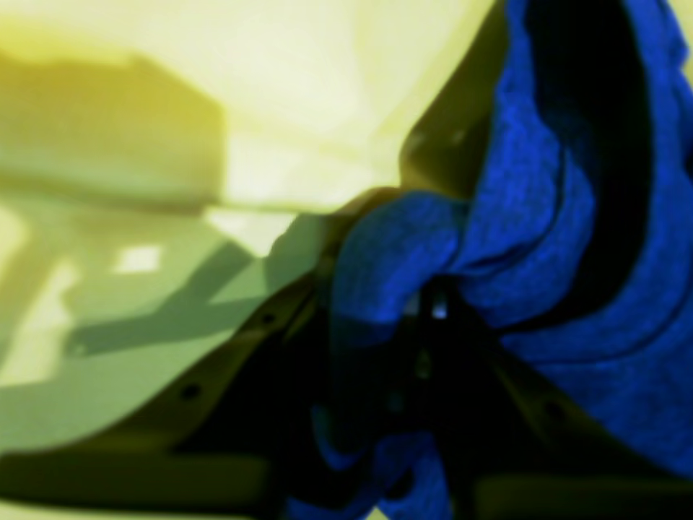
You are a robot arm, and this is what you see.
How far into the scene is point (188, 108), counting from the camera?
[A] 4 centimetres
[B] 9 centimetres
B

Determine whether point (240, 102) is positioned farther from the camera than point (48, 361).
[A] No
[B] Yes
A

Please compute the straight-line distance between point (240, 102) and point (48, 361).
[A] 14 centimetres
[B] 9 centimetres
B

Determine whether point (66, 270) is positioned at a distance of less than 23 centimetres from the camera.
[A] Yes
[B] No
A

Estimate the camera's range to point (25, 191).
[A] 5 centimetres
[B] 16 centimetres
[C] 9 centimetres
[D] 3 centimetres
C

Find the distance between point (167, 58) and the camera.
[A] 8 centimetres
[B] 5 centimetres
A

